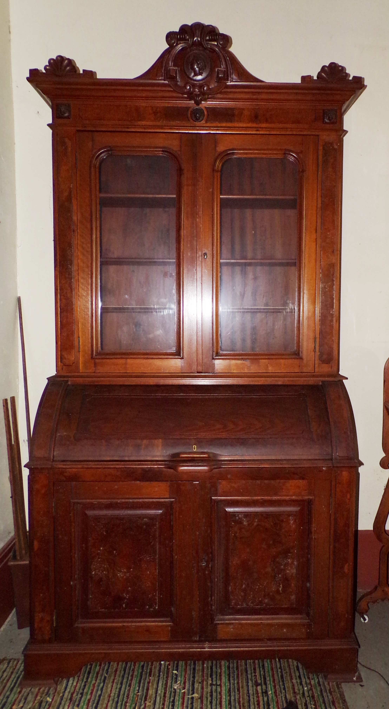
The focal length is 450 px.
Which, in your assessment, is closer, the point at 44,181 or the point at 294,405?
the point at 294,405

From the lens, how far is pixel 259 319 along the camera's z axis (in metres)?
1.97

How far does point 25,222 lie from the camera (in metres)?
2.26

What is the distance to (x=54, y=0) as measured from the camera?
85.3 inches

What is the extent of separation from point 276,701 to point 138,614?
59cm

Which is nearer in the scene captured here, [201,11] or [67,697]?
[67,697]

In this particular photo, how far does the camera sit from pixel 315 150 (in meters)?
1.88

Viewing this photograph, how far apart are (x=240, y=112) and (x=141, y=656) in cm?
218

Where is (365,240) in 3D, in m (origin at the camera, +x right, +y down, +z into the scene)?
(0.86, -0.58, 2.30)

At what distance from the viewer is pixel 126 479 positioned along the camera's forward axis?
5.65ft

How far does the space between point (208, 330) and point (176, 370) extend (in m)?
0.22

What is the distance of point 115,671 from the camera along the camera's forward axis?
183 cm

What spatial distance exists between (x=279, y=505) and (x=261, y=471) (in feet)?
0.50

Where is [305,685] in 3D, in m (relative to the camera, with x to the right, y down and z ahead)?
(0.43, 1.28, 1.75)

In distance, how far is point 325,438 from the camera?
5.75 ft

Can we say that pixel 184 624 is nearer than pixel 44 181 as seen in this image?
Yes

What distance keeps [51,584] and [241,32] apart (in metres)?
2.60

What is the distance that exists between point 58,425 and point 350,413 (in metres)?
1.15

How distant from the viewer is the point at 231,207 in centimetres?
194

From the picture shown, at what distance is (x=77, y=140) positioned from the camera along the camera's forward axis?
1842mm

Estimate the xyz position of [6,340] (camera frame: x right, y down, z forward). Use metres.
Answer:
(-0.91, -0.07, 2.21)
